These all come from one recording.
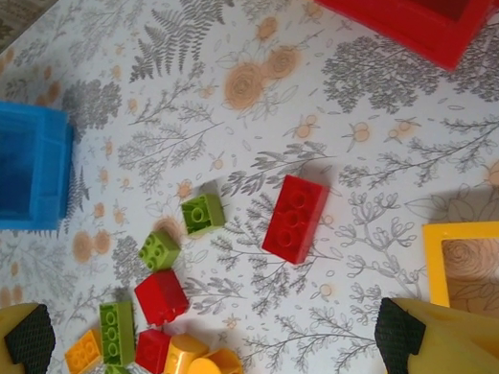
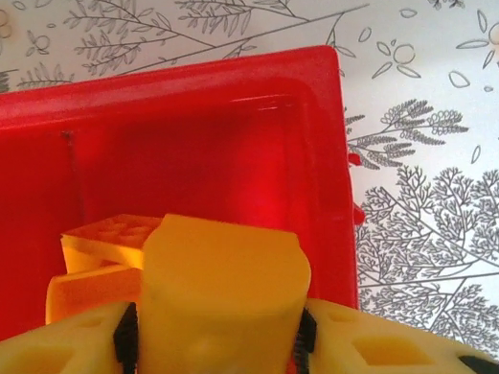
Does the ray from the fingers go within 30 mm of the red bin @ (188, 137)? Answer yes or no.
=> Yes.
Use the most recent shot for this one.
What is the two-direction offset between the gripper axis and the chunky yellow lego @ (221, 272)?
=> 1 mm right, 22 mm up.
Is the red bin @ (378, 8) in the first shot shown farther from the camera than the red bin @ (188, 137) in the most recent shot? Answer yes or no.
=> Yes.
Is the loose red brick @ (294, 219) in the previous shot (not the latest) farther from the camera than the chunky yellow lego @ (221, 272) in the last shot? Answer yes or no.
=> Yes.
